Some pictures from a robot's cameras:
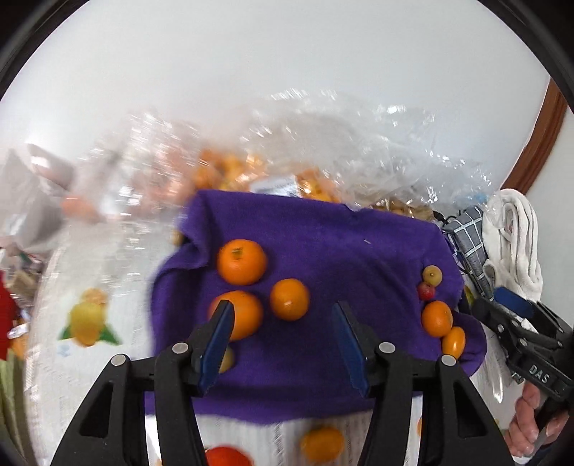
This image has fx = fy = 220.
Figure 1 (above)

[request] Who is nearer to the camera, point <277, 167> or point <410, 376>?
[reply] point <410, 376>
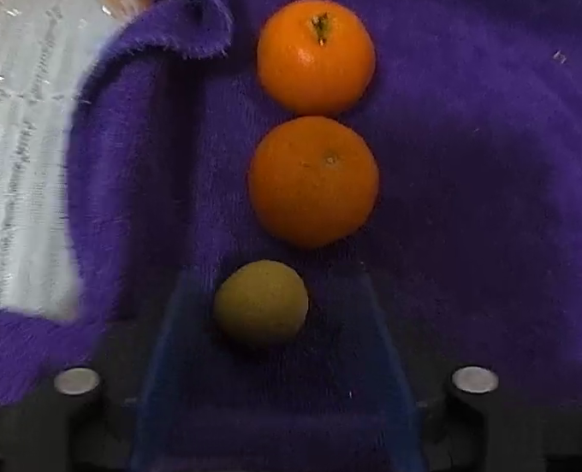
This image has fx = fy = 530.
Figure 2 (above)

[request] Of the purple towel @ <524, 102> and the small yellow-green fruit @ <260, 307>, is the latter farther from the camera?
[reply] Nope
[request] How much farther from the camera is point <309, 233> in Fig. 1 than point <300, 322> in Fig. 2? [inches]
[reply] 4.2
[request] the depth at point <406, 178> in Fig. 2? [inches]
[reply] 7.4
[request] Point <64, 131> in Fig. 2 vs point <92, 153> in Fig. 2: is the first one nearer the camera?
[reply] Nope
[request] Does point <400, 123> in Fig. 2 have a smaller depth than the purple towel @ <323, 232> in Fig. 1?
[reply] Yep
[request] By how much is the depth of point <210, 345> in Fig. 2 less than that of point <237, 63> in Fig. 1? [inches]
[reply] 2.2
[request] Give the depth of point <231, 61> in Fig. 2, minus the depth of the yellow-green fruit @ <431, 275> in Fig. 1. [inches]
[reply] -1.4
